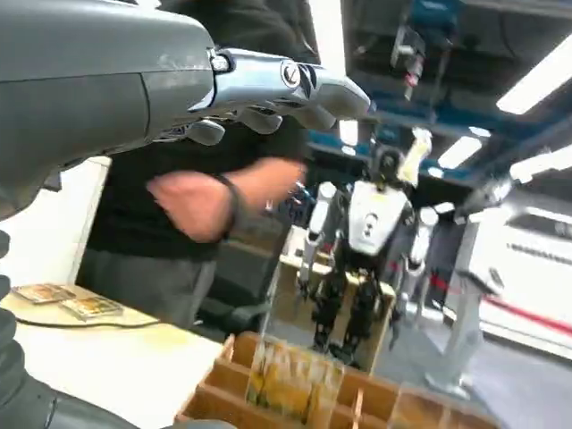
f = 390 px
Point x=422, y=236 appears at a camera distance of 207.6 cm.
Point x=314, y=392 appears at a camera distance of 22.6 cm.
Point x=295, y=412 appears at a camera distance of 22.8 cm.
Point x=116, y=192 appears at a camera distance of 72.4 cm.
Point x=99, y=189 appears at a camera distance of 67.8 cm.
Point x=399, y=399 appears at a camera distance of 22.2 cm.
